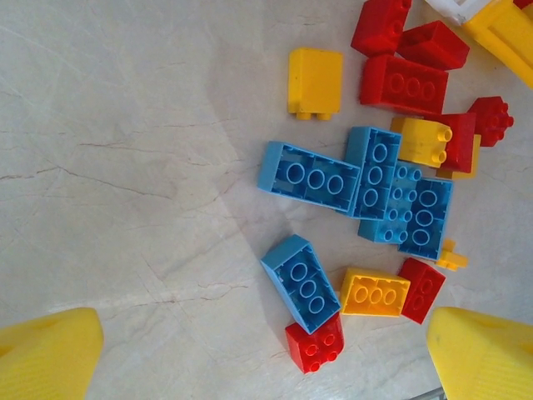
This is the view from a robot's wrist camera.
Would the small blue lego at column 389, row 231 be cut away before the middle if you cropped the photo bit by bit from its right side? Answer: yes
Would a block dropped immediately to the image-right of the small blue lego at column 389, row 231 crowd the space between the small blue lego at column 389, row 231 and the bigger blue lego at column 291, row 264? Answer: no
